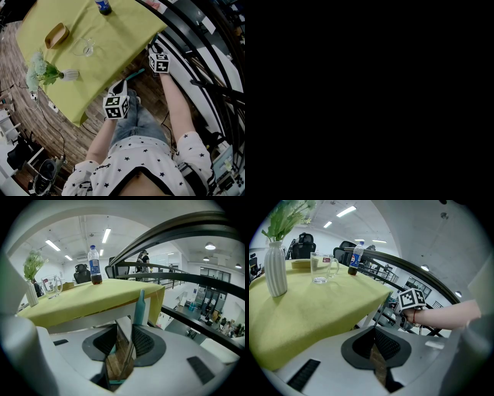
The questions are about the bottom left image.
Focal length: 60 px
<question>how far apart the point at 102,319 and the teal grip at pixel 139,307
Answer in centimeters. Round it.</question>
<answer>8</answer>
<question>Let me know the depth of the teal grip at pixel 139,307. Answer in centimeters. Round it.</question>
<answer>12</answer>
<question>What distance separates the point at 164,277 from the camera? Answer in centimeters. Round it.</question>
<answer>23</answer>
<question>Quick one: depth of the point at 171,321? Answer in centimeters. Round it.</question>
<answer>297</answer>
